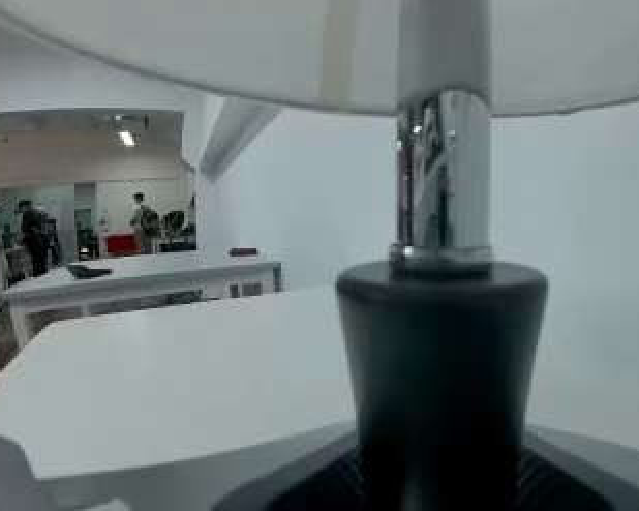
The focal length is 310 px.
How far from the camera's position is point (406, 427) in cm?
6.1

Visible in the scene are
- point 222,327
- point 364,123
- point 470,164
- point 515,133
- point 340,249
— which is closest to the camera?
point 470,164

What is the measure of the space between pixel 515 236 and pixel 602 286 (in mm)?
123

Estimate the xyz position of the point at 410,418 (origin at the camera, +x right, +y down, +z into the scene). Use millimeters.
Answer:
(17, 35, 60)

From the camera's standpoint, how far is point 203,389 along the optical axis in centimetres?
28.4

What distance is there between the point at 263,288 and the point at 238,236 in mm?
882

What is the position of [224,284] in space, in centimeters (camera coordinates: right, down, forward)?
(-35.0, 10.2, 120.4)

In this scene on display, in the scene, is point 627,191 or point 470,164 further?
point 627,191

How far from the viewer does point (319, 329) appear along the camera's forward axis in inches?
16.29

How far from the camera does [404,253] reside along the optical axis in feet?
0.24

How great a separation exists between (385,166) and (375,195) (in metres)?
0.06

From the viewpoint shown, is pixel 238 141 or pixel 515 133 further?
pixel 238 141

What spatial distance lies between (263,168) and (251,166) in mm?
281

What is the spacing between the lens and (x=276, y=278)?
1.26 meters

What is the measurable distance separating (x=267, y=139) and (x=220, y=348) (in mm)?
1186

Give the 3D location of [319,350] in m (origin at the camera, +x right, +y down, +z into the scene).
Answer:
(-0.003, 0.105, 0.348)

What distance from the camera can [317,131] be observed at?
34.91 inches

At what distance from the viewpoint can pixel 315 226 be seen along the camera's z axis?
0.92 metres

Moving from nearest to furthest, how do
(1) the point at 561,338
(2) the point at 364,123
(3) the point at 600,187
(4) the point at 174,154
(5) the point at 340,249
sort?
(3) the point at 600,187 → (1) the point at 561,338 → (2) the point at 364,123 → (5) the point at 340,249 → (4) the point at 174,154

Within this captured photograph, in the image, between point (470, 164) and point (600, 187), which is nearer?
point (470, 164)

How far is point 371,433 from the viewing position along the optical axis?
2.80 inches

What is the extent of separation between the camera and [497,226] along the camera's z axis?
0.34 metres

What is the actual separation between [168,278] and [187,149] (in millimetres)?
2777
